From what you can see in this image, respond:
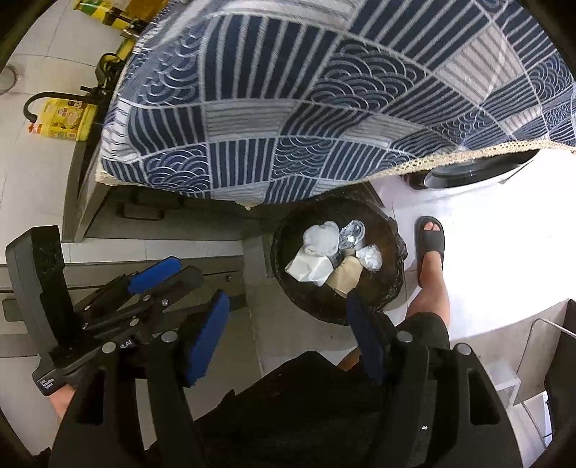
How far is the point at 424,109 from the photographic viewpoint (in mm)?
147

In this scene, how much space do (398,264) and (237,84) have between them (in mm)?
342

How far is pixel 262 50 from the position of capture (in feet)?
0.303

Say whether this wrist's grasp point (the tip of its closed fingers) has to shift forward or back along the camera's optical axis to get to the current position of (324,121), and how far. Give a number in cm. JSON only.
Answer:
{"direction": "forward", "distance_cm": 6.1}

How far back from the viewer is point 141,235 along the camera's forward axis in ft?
2.173

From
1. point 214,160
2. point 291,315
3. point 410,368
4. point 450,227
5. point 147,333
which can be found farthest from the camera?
point 291,315

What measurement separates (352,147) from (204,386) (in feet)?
3.359

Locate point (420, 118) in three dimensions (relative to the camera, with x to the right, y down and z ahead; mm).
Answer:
(135, -120, 166)

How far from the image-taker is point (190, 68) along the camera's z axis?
0.319 feet

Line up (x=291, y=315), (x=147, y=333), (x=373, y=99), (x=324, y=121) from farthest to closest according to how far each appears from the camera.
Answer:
(x=291, y=315), (x=324, y=121), (x=373, y=99), (x=147, y=333)

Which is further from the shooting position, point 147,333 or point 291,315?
point 291,315

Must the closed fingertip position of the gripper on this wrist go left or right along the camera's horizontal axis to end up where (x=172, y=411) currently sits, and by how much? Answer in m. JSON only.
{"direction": "left", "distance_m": 0.035}

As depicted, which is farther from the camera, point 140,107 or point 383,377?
point 140,107

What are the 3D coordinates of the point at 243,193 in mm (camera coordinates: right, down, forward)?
(-57, -62, 296)

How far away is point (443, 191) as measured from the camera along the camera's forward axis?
2.263 feet

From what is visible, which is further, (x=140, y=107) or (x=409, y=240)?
(x=409, y=240)

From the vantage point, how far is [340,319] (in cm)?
37.3

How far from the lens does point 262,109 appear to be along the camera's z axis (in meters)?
0.155

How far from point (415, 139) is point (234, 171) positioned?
0.742ft

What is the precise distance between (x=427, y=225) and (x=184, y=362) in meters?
0.870

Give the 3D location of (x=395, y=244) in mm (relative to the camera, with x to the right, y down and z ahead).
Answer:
(187, 10, 342)

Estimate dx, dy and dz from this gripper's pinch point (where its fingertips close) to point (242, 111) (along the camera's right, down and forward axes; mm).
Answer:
(-35, -138, 24)

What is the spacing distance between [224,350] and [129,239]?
0.651 m

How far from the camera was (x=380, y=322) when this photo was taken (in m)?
0.089

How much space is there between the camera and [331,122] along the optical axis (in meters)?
0.192

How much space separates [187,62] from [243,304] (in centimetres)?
111.8

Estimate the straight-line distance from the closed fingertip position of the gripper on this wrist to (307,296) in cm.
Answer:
31.7
